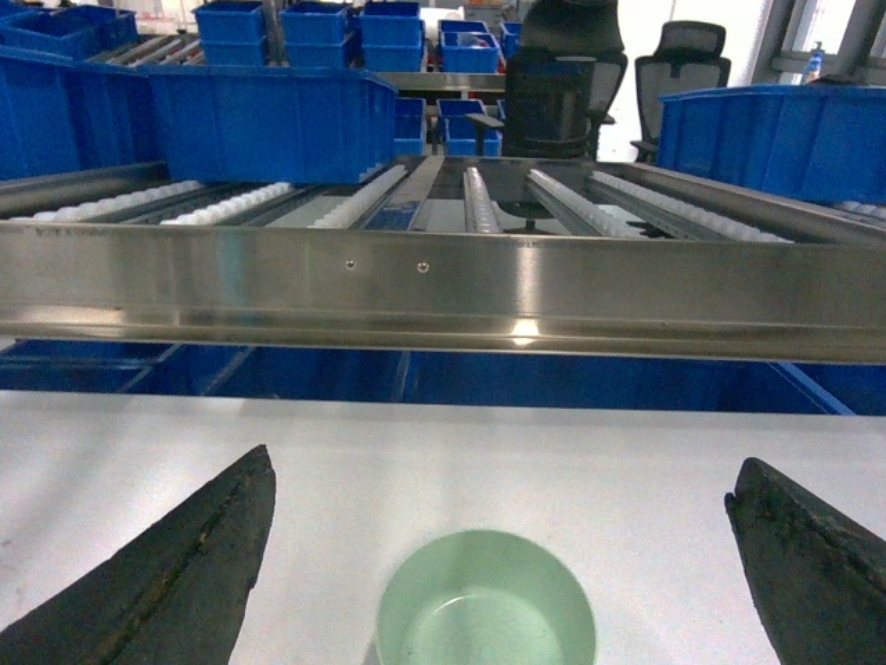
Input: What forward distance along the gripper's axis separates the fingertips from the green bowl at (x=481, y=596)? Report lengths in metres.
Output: 0.148 m
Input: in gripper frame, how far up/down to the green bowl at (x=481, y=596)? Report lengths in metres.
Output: down by 0.247 m
